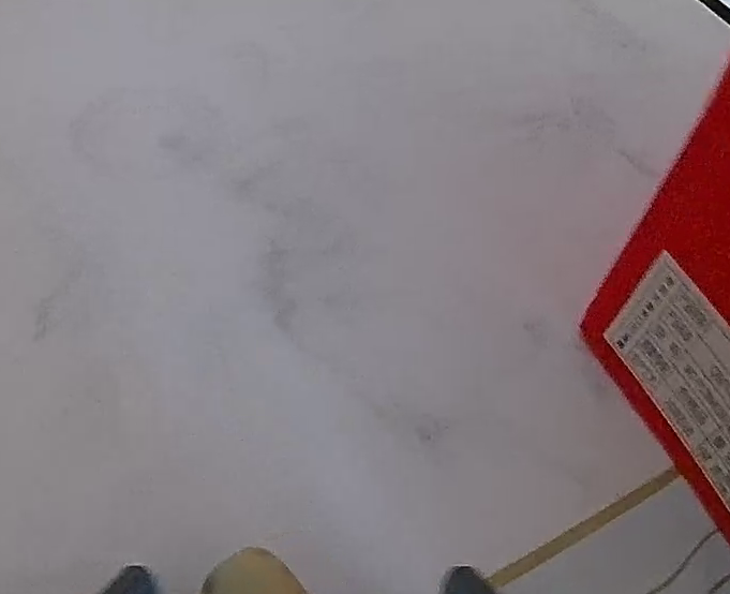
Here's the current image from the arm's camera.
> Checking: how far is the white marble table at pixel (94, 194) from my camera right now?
0.23 meters.
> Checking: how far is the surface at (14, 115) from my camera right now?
0.25 meters.
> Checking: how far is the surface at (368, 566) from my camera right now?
0.18 meters.
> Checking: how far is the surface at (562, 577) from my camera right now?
0.18 meters.
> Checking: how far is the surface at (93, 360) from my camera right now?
0.20 meters.
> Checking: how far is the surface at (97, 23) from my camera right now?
0.29 meters.
